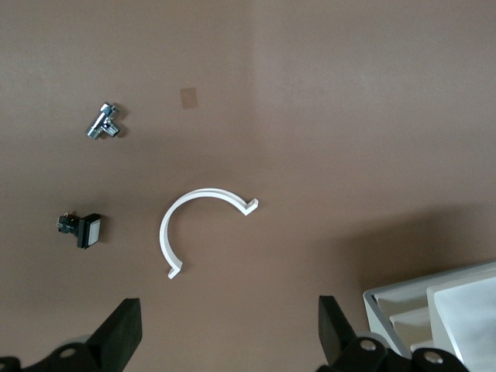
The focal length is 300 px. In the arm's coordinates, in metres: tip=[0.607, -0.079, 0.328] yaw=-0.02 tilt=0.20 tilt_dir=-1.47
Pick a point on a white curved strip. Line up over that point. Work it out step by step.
White curved strip: pixel (245, 207)
Spot straight below the gripper: (238, 169)
Error right in the picture ~ 0.009 m
Error up in the picture ~ -0.060 m
Picture right, in the arm's axes = (cos(yaw), sin(yaw)) = (cos(-0.02), sin(-0.02)) = (1.000, -0.020)
Picture up, in the arm's axes = (-sin(yaw), cos(yaw)) = (0.020, 1.000)
Move = error right * picture right + error up * picture up = 0.009 * (1.000, -0.020) + (-0.060) * (0.020, 1.000) = (0.008, -0.060) m
New position = tip + move = (0.607, -0.079) + (0.008, -0.060) = (0.615, -0.139) m
Distance to move = sqrt(0.008**2 + (-0.060)**2) = 0.061 m
Lined up already (within 0.02 m)? 0.061 >= 0.02, so no
